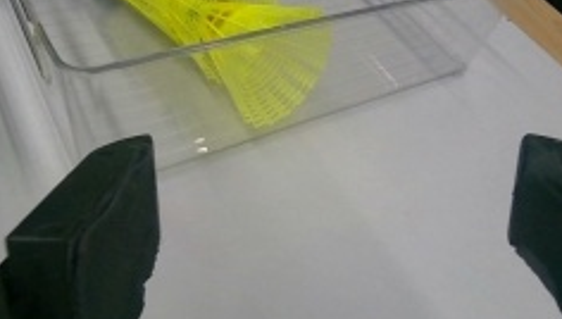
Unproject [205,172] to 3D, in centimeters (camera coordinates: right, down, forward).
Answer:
(-3.6, 0.6, 24.9)

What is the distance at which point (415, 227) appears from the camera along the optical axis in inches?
10.11

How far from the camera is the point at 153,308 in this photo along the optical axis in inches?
8.15

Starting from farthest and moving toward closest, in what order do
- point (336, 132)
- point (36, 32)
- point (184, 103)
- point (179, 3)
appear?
point (336, 132)
point (179, 3)
point (184, 103)
point (36, 32)

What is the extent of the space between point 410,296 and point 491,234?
62mm

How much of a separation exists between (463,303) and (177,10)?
197 millimetres

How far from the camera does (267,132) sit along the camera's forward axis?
269mm

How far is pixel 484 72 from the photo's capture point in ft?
1.133

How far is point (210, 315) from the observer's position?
0.210 m

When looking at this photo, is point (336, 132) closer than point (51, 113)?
No

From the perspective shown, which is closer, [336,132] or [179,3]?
[179,3]

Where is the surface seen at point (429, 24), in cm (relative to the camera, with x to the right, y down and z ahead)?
(7.7, -6.9, 26.2)

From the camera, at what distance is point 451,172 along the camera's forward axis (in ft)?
0.934

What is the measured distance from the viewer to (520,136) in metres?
0.314

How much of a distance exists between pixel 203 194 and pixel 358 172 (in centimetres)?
8.2

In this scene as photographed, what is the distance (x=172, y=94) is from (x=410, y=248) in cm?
13.3

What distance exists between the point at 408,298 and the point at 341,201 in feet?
0.180

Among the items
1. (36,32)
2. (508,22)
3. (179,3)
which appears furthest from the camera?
(508,22)

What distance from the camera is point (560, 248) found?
81 mm

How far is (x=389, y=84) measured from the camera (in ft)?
0.981

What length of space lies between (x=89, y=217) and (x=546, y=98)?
0.347 meters

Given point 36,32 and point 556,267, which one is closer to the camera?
point 556,267

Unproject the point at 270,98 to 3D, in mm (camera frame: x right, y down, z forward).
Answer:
(-5, -29, 244)
